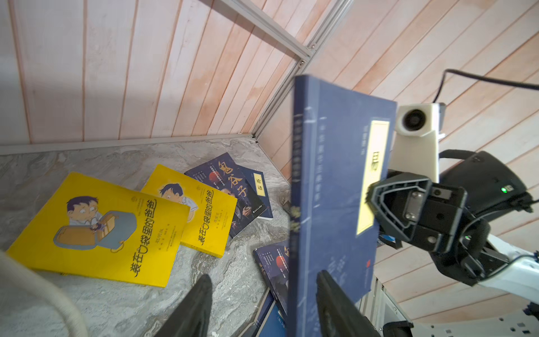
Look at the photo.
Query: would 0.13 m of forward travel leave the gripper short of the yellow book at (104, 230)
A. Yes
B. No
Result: A
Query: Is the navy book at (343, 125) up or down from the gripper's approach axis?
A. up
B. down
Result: A
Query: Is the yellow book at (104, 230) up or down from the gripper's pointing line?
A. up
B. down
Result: B
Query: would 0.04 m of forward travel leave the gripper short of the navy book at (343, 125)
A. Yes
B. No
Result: A
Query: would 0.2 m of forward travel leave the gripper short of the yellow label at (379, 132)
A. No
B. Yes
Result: A
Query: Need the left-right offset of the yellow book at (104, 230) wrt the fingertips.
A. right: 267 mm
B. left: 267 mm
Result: B
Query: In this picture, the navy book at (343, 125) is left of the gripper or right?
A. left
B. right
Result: B
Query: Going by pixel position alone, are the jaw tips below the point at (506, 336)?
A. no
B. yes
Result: A
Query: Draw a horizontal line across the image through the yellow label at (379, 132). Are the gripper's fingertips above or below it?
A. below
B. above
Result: A
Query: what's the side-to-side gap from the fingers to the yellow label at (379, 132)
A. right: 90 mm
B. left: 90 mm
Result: A
